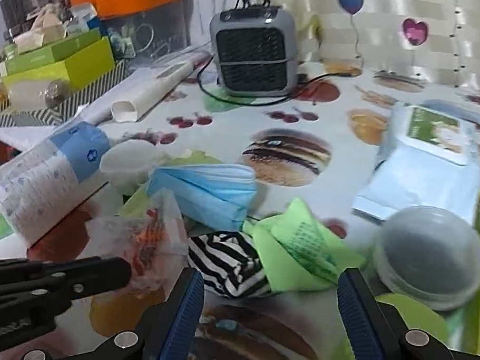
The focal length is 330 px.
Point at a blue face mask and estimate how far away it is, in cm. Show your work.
Location: (212, 194)
Opposite edges: (199, 222), (203, 164)
Span in the image = √((203 − 199)² + (222 − 164)²) = 58 px
Actual span ≈ 4.6 cm
Depth = focal length × actual span ÷ span in the image = 330 × 4.6 ÷ 58 = 26.2 cm
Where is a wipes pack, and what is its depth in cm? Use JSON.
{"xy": [426, 163], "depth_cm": 21.9}
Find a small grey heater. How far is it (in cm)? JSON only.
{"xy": [253, 39], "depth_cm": 39.0}
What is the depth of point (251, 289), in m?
0.204
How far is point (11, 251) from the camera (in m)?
0.262
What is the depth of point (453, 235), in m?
0.171
